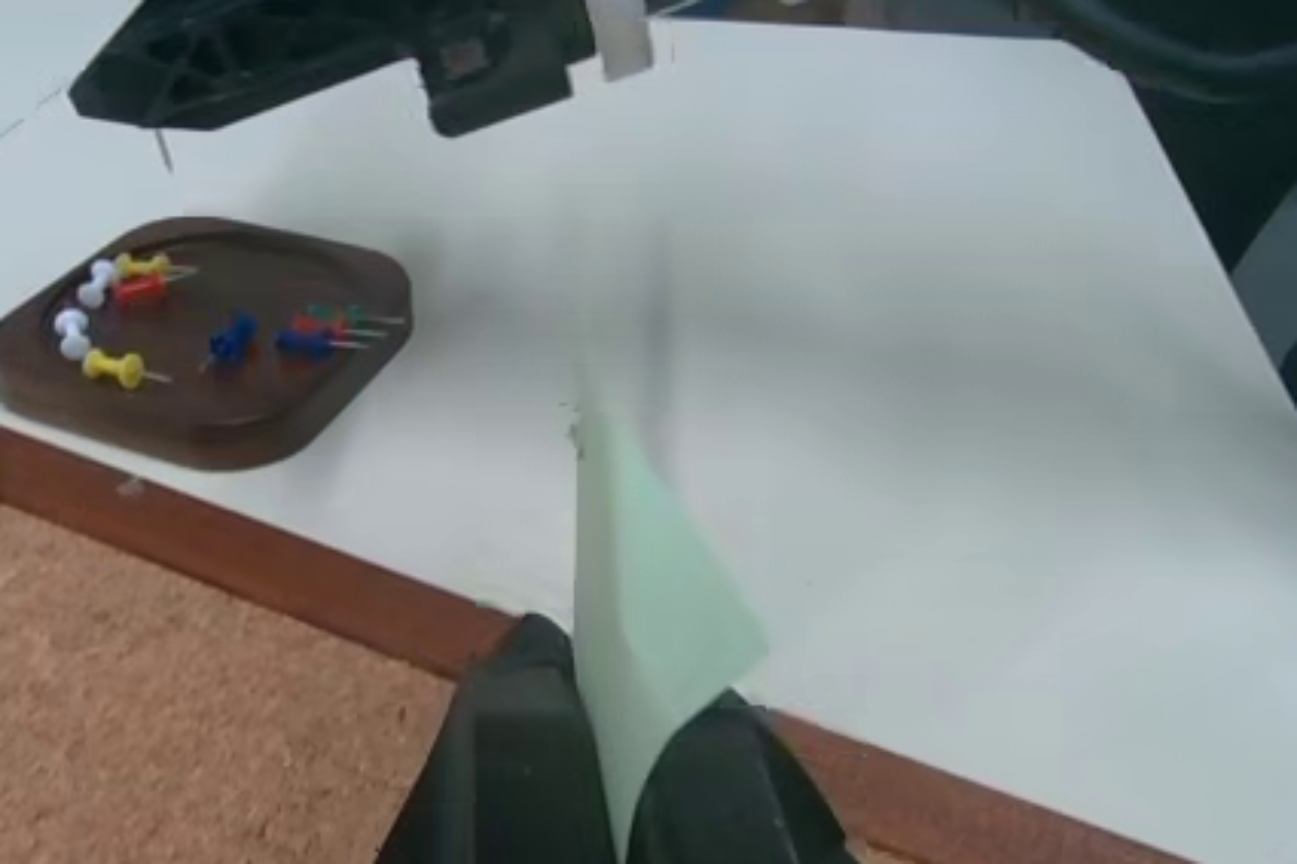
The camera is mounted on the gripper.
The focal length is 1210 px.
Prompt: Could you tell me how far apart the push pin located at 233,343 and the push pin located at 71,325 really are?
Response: 0.042 meters.

